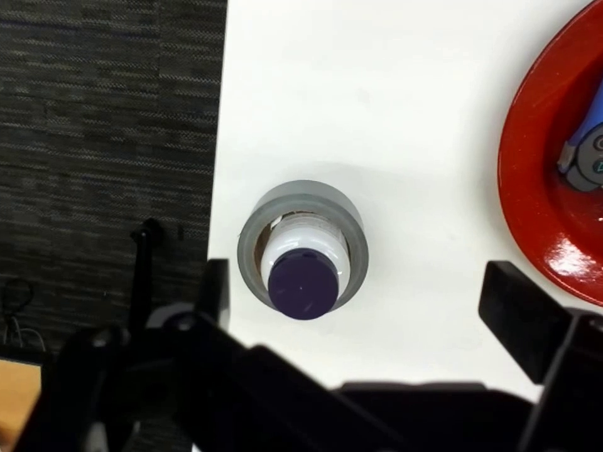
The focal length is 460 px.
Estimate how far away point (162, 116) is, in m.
1.143
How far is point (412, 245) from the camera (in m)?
0.396
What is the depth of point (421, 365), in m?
0.430
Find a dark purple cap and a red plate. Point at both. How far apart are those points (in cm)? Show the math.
Dark purple cap: at (304, 280), depth ≈ 29.8 cm
Red plate: at (583, 239), depth ≈ 36.5 cm
Difference in the image plane ≈ 22.7 cm
Depth difference = 36.5 - 29.8 = 6.7 cm
Total distance = √(difference in the image plane² + depth difference²) = √(22.7² + 6.7²) = 23.7 cm
